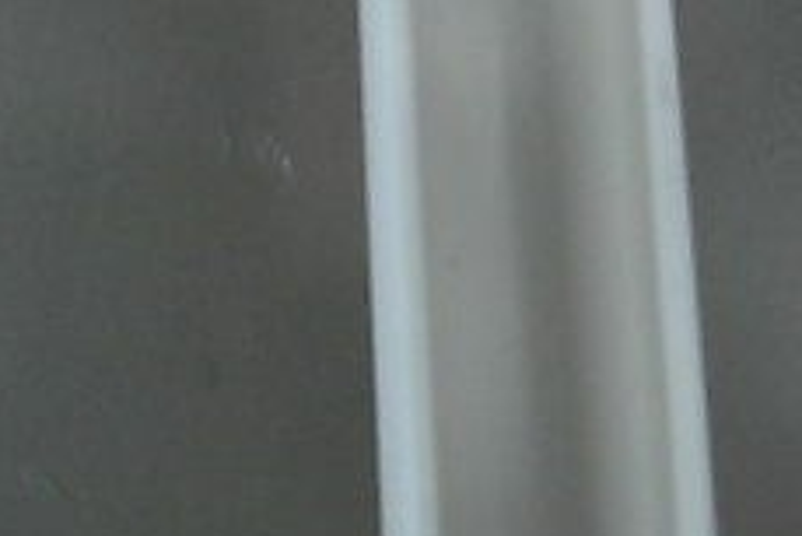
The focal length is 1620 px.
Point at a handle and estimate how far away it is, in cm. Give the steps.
Position in the image: (544, 474)
Opposite edges: (381, 396), (699, 377)
Size in pixels = √((699 − 381)² + (396 − 377)²) = 319 px
Actual size ≈ 2.8 cm
Distance from the camera = focal length × actual size / size in pixels = 1620 × 2.8 / 319 = 14.2 cm
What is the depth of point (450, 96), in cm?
15.1
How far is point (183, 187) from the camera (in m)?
0.232
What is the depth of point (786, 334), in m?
0.233
